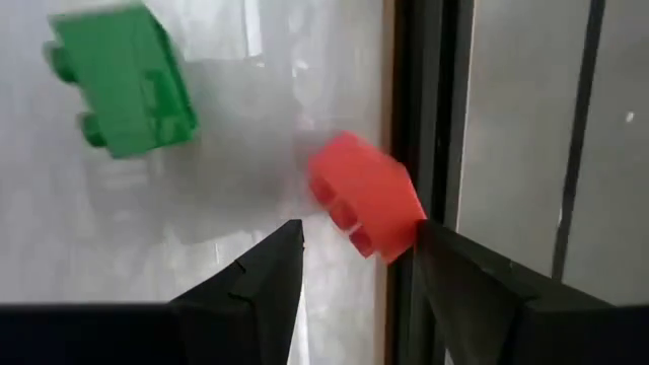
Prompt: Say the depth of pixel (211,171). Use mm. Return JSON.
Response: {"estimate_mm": 118}

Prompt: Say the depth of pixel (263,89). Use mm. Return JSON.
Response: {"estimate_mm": 116}

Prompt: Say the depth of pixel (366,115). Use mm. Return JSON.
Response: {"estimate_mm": 129}

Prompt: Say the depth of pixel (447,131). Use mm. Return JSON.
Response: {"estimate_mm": 125}

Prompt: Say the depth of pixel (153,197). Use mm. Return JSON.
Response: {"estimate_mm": 115}

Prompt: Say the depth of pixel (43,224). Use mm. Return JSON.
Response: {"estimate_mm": 107}

